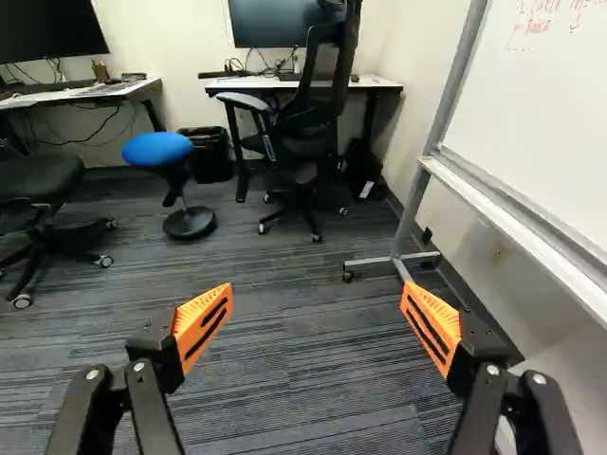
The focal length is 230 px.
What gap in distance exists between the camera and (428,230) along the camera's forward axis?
136.4cm

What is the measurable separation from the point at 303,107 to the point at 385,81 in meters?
0.913

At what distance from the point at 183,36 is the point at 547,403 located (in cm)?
222.8

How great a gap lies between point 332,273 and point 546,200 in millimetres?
925

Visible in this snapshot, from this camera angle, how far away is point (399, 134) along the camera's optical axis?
1611mm

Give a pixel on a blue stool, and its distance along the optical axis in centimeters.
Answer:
[156,149], 108.0 centimeters

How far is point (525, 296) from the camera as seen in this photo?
809 millimetres

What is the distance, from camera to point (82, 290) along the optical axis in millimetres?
1153

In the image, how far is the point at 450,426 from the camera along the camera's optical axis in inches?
30.17

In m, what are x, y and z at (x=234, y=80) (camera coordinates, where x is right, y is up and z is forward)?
(-0.504, 1.033, 1.473)

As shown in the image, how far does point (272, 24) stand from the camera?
1370 mm

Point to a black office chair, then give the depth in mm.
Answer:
(299, 143), 1165 mm

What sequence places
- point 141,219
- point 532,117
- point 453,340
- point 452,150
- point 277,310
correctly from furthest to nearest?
point 141,219 → point 277,310 → point 452,150 → point 532,117 → point 453,340

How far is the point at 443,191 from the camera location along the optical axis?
1.204 metres

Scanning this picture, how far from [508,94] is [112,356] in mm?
1602

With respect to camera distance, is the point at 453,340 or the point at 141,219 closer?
the point at 453,340

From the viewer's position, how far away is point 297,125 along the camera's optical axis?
1.078 meters

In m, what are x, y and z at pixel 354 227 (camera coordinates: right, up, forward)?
(0.297, 0.068, 1.580)

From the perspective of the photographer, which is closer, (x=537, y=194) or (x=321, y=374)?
(x=537, y=194)
